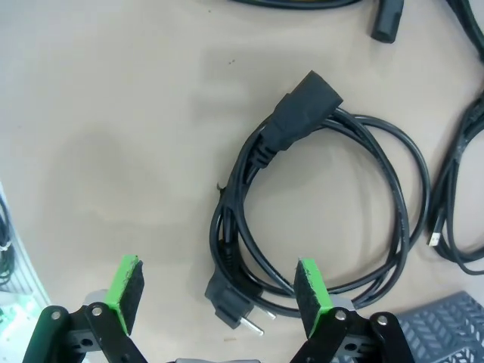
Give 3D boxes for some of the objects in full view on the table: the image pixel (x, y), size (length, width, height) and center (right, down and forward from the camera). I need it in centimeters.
- black USB cable: [233, 290]; [16.6, 16.2, 4.1]; [6.1, 2.0, 16.9] cm

